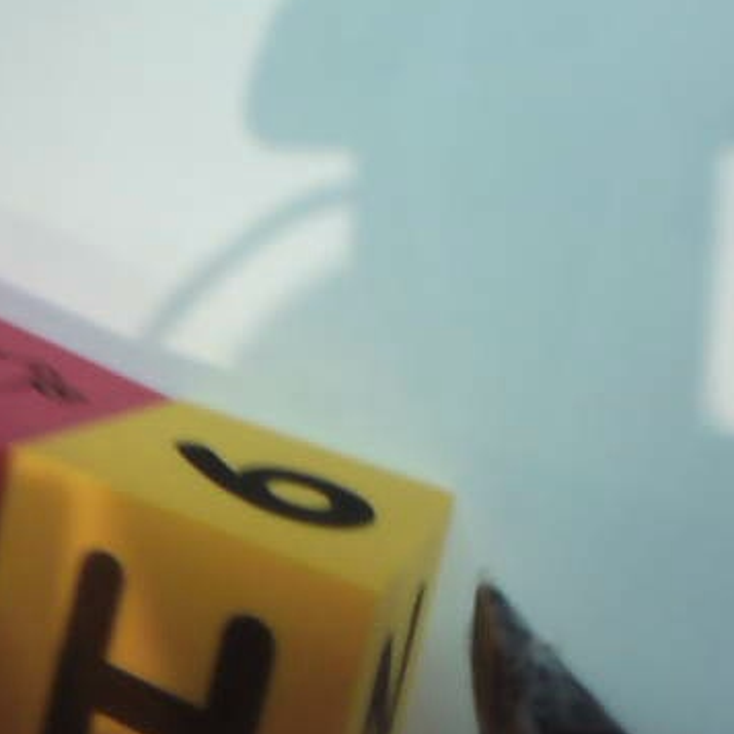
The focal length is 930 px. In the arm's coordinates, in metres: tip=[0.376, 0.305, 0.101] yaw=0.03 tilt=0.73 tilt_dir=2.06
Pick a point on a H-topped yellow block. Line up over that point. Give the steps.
H-topped yellow block: at (204, 574)
Going straight down, the gripper lands at: (185, 595)
Error right in the picture ~ 0.003 m
Error up in the picture ~ 0.003 m
Picture right, in the arm's axes = (cos(yaw), sin(yaw)) = (cos(0.03), sin(0.03)) = (1.000, 0.030)
Picture up, in the arm's axes = (-sin(yaw), cos(yaw)) = (-0.030, 1.000)
Move = error right * picture right + error up * picture up = 0.003 * (1.000, 0.030) + 0.003 * (-0.030, 1.000) = (0.003, 0.003) m
Goal = tip + move = (0.376, 0.305) + (0.003, 0.003) = (0.379, 0.308) m
Distance to move = sqrt(0.003**2 + 0.003**2) = 0.004 m
Lined up to begin with (within 0.02 m)? 0.004 < 0.02, so yes
